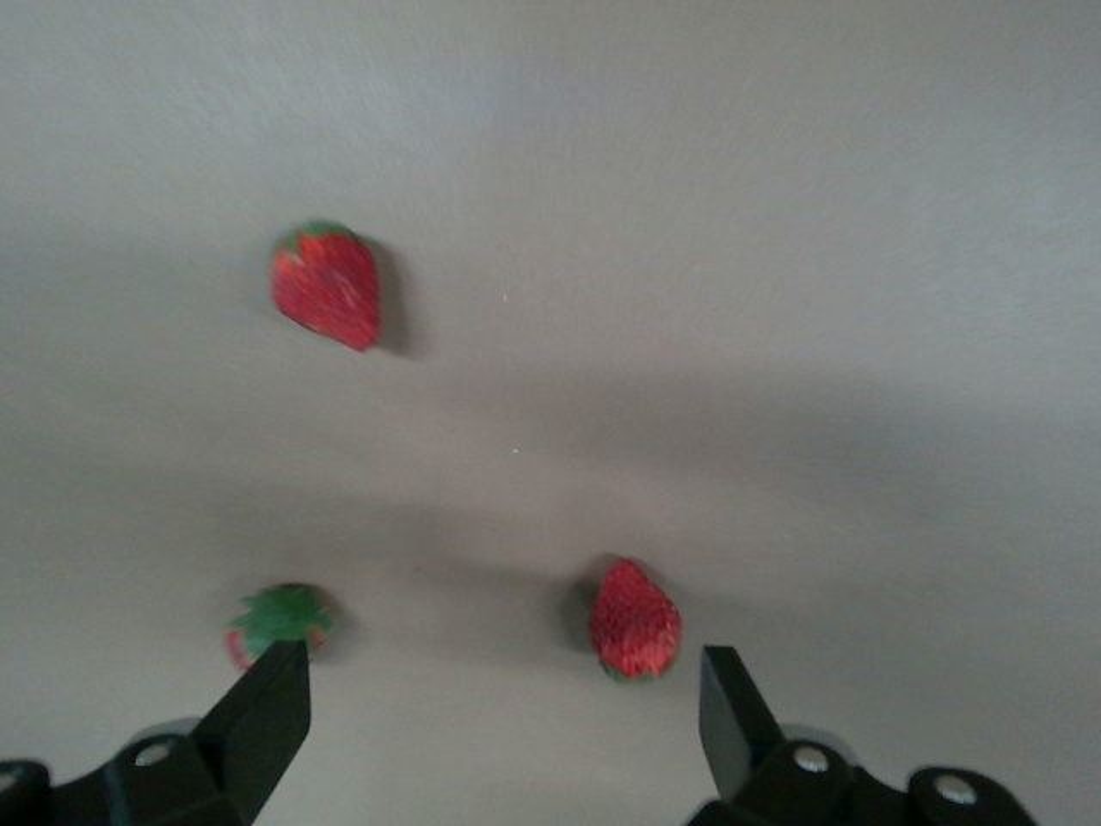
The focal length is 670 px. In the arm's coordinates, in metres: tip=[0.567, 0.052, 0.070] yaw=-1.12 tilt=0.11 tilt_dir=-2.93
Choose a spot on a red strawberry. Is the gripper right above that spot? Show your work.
Red strawberry: at (322, 267)
Going straight down, the gripper lands at: (527, 536)
Gap right in the image ≈ -0.055 m
Gap up in the image ≈ 0.095 m
Image right, in the arm's axes = (cos(yaw), sin(yaw)) = (cos(-1.12), sin(-1.12)) = (0.436, -0.900)
Image up, in the arm's axes = (-sin(yaw), cos(yaw)) = (0.900, 0.436)
Move = gap right × image right + gap up × image up = -0.055 × (0.436, -0.900) + 0.095 × (0.900, 0.436) = (0.062, 0.091) m
Goal = tip + move = (0.567, 0.052) + (0.062, 0.091) = (0.629, 0.143) m
Length of the move = √(0.062² + 0.091²) = 0.110 m
Lined up (within 0.02 m)? 0.110 ≥ 0.02, so no
